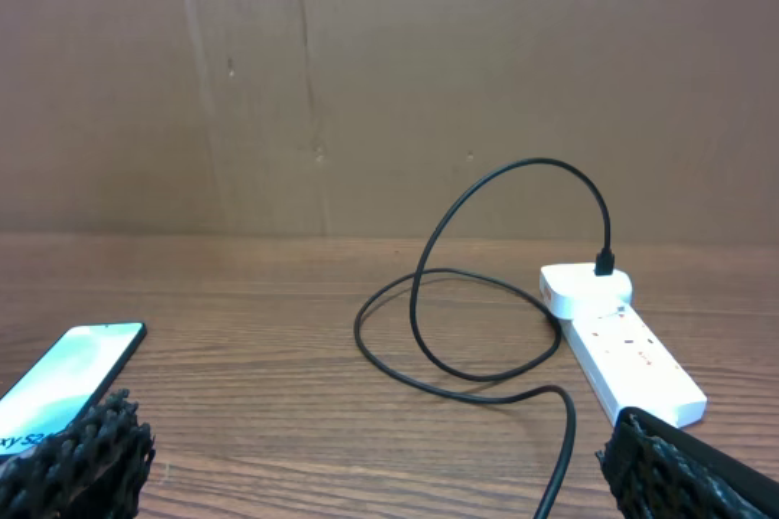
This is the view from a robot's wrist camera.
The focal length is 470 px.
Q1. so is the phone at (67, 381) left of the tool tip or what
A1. Yes

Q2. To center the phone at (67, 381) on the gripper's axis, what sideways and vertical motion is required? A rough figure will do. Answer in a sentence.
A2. In the gripper frame, pointing the fingers straight at the phone at (67, 381) calls for a shift of 10 inches left and 7 inches down.

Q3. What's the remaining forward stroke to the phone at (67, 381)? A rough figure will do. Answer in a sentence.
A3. Along where the gripper points, the separation between its tips and the phone at (67, 381) is 9 inches.

